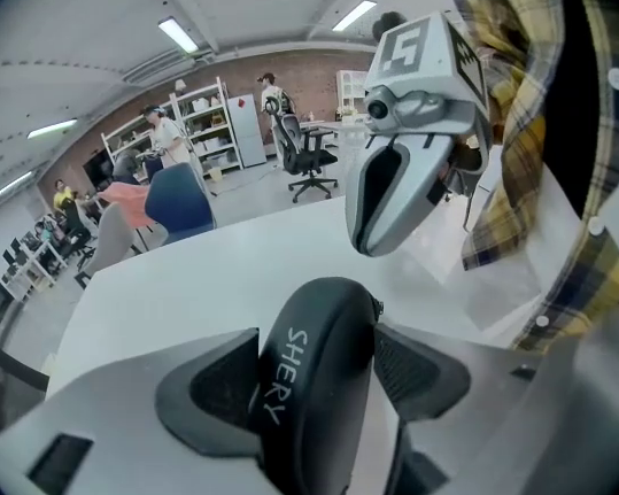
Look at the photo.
Judging by eye, the case at (316, 397) is 2.5 inches from the camera.
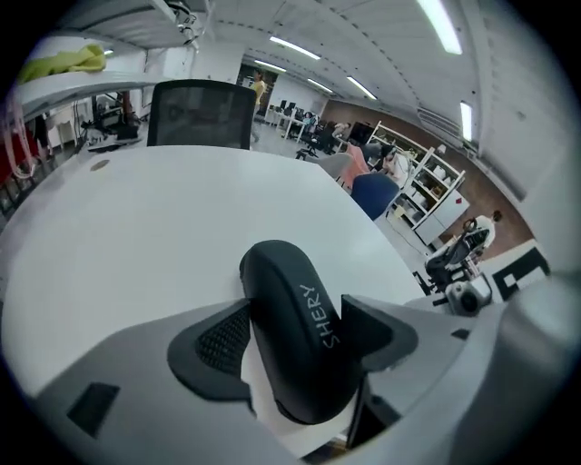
Judging by eye, the case at (288, 309) is 3.9 inches from the camera.
